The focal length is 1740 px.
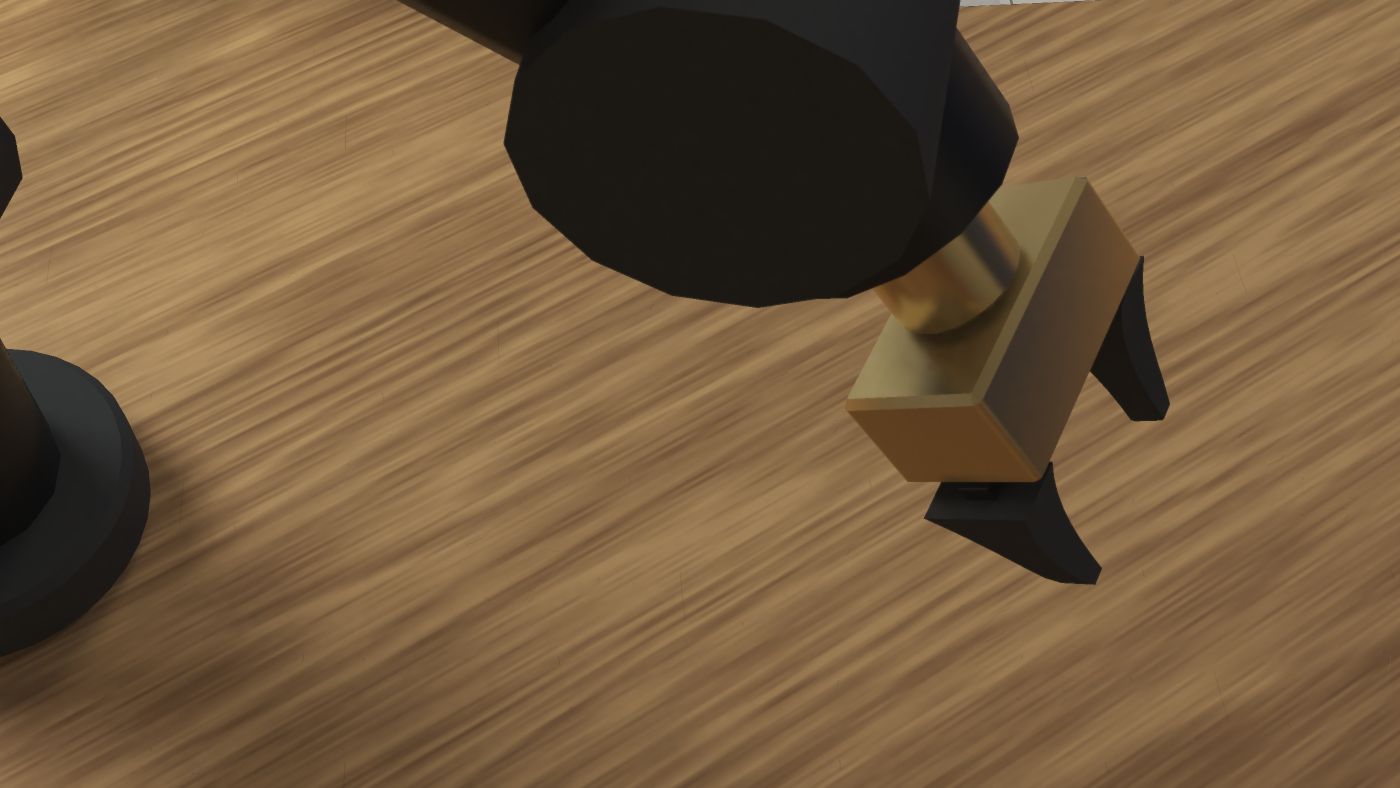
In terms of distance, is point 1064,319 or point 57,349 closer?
point 1064,319

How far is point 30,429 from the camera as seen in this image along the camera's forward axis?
699 millimetres

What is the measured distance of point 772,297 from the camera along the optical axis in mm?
469

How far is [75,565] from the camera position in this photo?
0.706m

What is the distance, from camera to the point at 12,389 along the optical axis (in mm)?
681

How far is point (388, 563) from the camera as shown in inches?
29.27

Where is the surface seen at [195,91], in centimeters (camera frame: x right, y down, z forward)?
(-26.3, -15.7, 90.3)

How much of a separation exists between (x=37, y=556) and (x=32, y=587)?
1.4 centimetres

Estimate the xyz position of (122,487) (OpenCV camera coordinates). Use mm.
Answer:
(-242, 39, 726)

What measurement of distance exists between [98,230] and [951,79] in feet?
1.750

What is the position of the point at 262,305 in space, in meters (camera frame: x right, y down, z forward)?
(-0.207, -0.042, 0.823)

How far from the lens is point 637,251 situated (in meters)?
0.463

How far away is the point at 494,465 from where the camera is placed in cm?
77.1

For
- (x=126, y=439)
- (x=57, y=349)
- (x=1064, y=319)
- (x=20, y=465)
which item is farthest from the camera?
(x=57, y=349)

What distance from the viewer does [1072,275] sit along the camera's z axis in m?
0.515

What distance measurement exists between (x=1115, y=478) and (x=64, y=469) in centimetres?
45.2

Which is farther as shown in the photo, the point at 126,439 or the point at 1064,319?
the point at 126,439

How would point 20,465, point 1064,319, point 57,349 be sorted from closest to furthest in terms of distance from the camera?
point 1064,319 → point 20,465 → point 57,349

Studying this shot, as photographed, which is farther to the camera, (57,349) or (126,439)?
(57,349)

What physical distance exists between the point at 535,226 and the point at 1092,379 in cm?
27.7

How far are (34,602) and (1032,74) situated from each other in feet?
1.805

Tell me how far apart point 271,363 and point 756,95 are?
1.486 feet

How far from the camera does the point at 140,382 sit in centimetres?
79.8
